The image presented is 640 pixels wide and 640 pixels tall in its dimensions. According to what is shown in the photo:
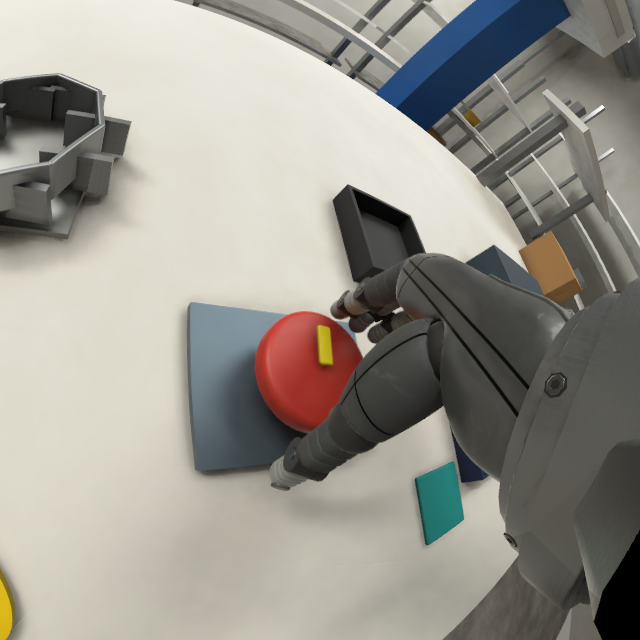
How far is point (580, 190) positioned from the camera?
295.1 cm

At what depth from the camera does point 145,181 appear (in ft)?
0.602

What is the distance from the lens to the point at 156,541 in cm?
10.7

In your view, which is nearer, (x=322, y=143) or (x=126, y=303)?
(x=126, y=303)

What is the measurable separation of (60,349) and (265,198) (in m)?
0.195

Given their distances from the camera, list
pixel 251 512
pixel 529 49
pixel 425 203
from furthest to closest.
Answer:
pixel 529 49
pixel 425 203
pixel 251 512

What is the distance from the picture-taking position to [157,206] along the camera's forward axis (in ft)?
0.599

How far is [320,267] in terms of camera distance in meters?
0.251

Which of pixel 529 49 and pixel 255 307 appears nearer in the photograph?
pixel 255 307

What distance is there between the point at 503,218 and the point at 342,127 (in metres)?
0.869

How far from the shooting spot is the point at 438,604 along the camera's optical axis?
0.560 ft

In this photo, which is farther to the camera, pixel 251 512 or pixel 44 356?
pixel 251 512

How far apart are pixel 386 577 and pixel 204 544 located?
131mm

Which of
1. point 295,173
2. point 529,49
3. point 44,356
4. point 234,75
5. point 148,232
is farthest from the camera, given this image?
point 529,49

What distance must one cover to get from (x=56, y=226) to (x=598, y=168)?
4.911 ft

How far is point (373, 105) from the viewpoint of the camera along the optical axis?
2.040 feet

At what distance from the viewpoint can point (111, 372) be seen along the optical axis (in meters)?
0.130

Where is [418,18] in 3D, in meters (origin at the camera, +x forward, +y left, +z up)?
(2.602, -1.301, 3.981)

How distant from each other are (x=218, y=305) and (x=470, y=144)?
5.908m

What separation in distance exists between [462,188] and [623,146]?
448.6 centimetres

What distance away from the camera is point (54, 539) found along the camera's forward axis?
0.077 meters

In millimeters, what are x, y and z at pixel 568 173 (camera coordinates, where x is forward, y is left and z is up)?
(3074, -3498, 2062)

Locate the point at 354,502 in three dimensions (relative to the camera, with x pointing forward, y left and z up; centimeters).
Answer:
(17.8, -2.2, -11.8)
